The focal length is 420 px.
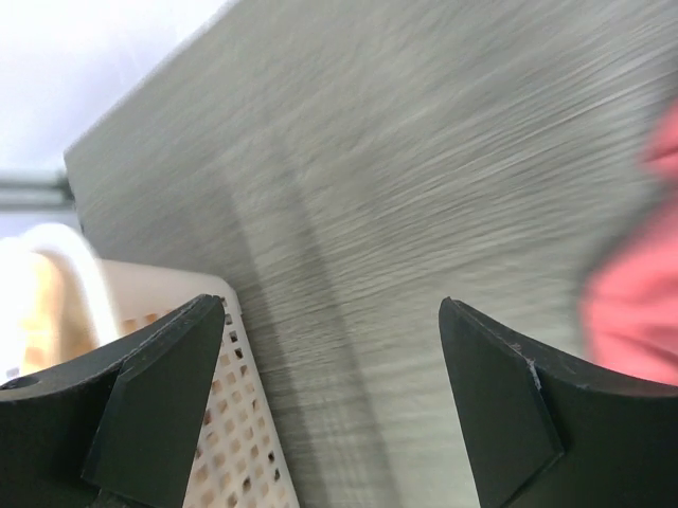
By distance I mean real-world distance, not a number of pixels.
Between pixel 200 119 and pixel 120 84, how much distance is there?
7.6 cm

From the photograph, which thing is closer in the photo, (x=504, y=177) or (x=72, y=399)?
(x=72, y=399)

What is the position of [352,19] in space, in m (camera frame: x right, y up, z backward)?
(0.006, 0.118, -0.206)

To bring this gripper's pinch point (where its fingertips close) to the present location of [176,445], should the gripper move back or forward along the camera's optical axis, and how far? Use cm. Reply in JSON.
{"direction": "back", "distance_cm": 4.2}

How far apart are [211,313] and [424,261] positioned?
4.22 inches

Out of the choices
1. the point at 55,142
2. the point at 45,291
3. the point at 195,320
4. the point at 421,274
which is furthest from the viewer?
the point at 55,142

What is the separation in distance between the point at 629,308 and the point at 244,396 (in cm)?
19.2

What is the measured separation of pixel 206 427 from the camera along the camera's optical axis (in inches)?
7.84

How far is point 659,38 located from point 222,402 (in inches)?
9.60

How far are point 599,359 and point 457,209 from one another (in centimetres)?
8.5

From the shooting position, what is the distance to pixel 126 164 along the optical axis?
312 millimetres

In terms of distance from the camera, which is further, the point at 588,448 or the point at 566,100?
the point at 566,100

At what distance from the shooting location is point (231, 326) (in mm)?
245

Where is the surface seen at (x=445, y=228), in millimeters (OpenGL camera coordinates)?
(49, 13, -195)

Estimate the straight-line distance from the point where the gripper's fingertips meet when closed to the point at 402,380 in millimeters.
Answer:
89

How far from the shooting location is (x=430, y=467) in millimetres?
213

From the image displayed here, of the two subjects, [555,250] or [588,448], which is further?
[555,250]

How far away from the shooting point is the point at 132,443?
84 millimetres

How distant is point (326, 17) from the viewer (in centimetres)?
21.3

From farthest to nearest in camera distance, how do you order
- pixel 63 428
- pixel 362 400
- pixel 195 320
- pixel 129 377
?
pixel 362 400 > pixel 195 320 > pixel 129 377 > pixel 63 428

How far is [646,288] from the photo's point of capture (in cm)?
15.7

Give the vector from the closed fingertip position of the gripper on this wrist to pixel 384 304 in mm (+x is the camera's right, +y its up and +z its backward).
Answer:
(26, -7, -67)

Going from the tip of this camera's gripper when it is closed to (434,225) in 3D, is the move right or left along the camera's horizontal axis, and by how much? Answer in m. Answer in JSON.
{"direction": "right", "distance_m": 0.048}

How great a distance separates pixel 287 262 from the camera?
24.5 cm

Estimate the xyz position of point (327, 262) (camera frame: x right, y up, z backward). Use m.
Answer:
(-0.007, -0.004, -0.231)

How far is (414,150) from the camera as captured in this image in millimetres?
198

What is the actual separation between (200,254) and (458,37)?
201mm
